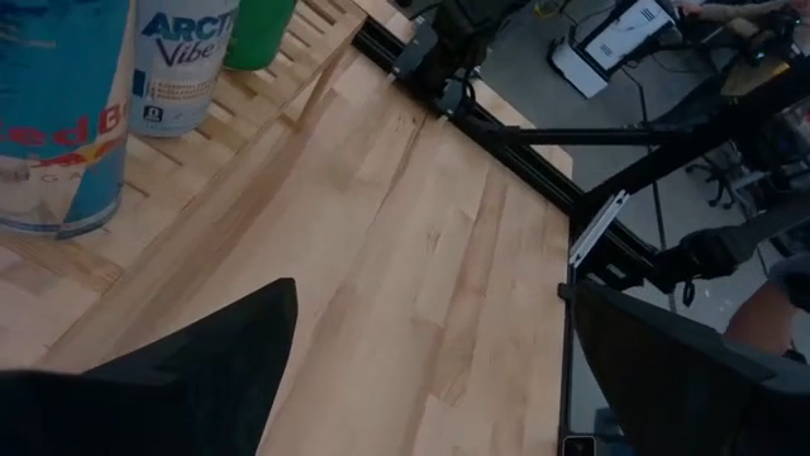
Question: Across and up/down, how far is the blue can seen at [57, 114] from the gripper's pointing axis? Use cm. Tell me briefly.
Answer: The gripper should go 12.0 centimetres left and 4.7 centimetres up.

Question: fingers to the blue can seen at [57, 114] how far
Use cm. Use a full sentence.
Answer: The straight-line distance between the gripper tips and the blue can seen at [57, 114] is 13.3 centimetres.

